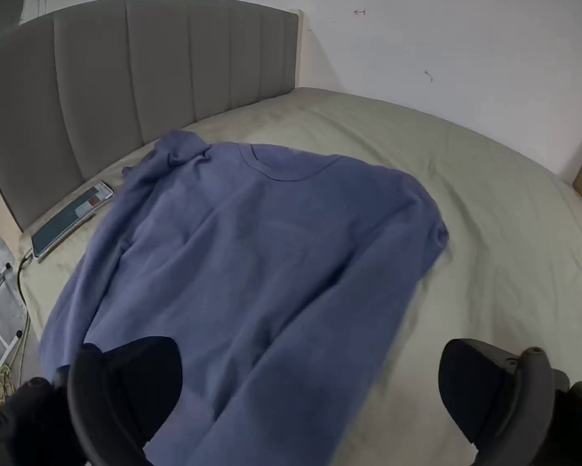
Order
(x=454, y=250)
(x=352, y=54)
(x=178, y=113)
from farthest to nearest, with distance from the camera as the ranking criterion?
(x=352, y=54)
(x=178, y=113)
(x=454, y=250)

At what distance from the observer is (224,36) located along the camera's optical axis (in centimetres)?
46.5

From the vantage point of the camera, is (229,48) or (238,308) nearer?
(238,308)

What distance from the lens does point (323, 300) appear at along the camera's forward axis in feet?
0.526

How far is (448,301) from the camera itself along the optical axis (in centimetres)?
17.8

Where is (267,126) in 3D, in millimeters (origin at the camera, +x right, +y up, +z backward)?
(-56, 236, -483)

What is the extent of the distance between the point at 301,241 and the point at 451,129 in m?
0.791

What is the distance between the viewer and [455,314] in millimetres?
167

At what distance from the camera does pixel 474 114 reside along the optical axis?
2.243ft

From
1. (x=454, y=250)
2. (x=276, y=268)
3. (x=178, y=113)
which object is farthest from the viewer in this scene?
(x=178, y=113)

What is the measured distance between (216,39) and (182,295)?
2.050 feet

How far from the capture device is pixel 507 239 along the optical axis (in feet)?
0.787

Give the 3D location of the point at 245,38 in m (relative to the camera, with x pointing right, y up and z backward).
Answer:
(-0.152, 0.579, -0.529)

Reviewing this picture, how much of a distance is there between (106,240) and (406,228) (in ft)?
0.989

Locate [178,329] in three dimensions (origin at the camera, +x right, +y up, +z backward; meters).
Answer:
(-0.087, -0.073, -0.156)

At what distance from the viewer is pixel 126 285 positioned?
6.89 inches

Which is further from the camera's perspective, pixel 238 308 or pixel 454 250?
pixel 454 250

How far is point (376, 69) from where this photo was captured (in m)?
0.781

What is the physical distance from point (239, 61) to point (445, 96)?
0.814 metres

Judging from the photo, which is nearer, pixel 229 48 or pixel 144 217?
pixel 144 217

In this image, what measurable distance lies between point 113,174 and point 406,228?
46.7cm

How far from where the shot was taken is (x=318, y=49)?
2.694 feet

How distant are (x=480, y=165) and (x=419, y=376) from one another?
21.22 inches
